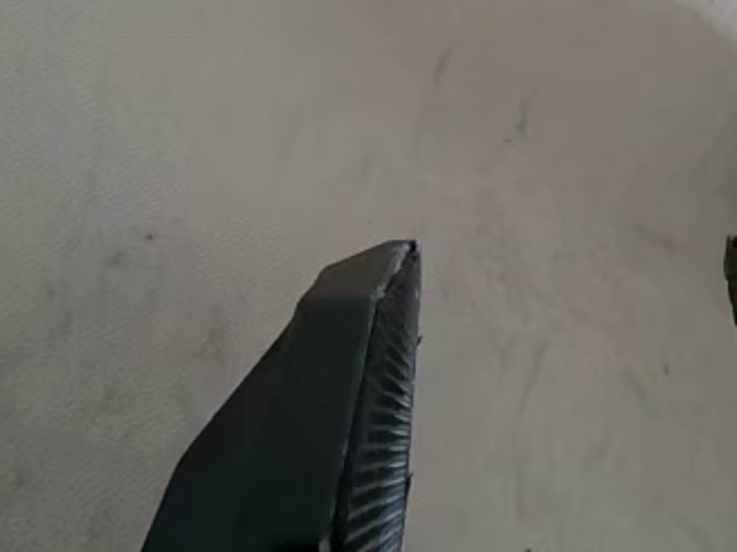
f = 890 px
Which is at a greater distance from the camera, the spot at pixel (722, 124) or the spot at pixel (324, 339)?
The spot at pixel (722, 124)
Please report the distance between the lens and the spot at pixel (517, 153). Roughly is fine.
About 8 inches
From this vantage point, how far off is the spot at pixel (347, 317)? Roughly is fine.
About 3 inches
Estimate the distance from the camera to the spot at pixel (248, 427). Roughly is fine.
About 3 inches
distance from camera to the spot at pixel (380, 81)? Roughly is fine.
About 7 inches
